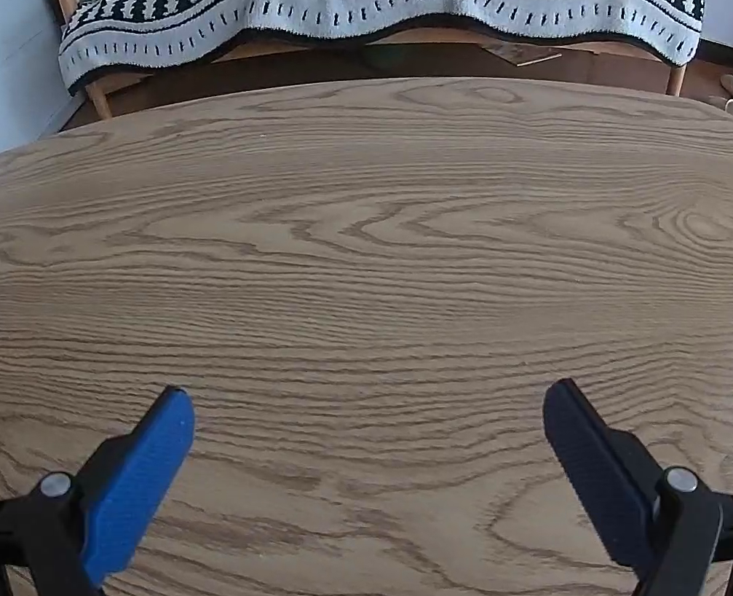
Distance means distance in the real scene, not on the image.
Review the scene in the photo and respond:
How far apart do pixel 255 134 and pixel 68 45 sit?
38.57 inches

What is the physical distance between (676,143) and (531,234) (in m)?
0.21

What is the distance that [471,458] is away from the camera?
0.635 feet

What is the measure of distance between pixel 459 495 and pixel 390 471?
3.4cm

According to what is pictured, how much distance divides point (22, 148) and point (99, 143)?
175mm

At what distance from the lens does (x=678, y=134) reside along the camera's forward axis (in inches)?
12.78

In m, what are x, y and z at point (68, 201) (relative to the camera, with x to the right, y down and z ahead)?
(-0.284, -0.086, 0.347)

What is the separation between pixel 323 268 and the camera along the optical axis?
0.27 m

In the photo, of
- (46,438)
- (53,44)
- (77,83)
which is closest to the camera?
(46,438)

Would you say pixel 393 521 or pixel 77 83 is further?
pixel 77 83

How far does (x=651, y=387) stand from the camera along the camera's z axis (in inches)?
7.84

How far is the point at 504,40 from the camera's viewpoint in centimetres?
80.8

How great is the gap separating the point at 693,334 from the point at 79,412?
14.45 inches

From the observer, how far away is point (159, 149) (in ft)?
1.22

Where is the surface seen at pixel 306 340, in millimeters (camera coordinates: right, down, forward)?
(-33, 23, 240)

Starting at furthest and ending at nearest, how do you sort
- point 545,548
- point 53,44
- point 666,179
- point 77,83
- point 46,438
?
point 53,44 > point 77,83 > point 666,179 > point 46,438 > point 545,548

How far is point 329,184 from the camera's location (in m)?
0.32

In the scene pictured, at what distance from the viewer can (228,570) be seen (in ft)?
0.56

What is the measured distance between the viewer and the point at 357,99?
0.38 metres

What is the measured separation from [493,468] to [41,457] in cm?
25.4

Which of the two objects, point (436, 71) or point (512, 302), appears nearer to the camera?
point (512, 302)

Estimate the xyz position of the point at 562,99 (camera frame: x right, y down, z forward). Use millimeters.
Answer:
(186, -185, 362)
